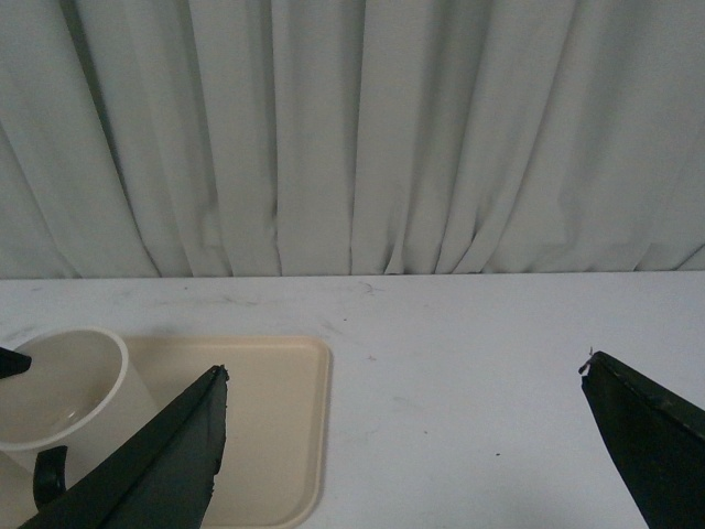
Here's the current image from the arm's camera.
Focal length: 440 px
Quick one: is the mug leftward of the tool tip?
A. No
B. Yes
B. Yes

Along the gripper's forward direction, how far do the fingertips have left to the mug?
A. 29.0 cm
B. 13.0 cm
C. 8.7 cm
D. 19.4 cm
B. 13.0 cm

quick one: wrist camera frame, up or down for the fingers to point at the mug
A. up
B. down
B. down

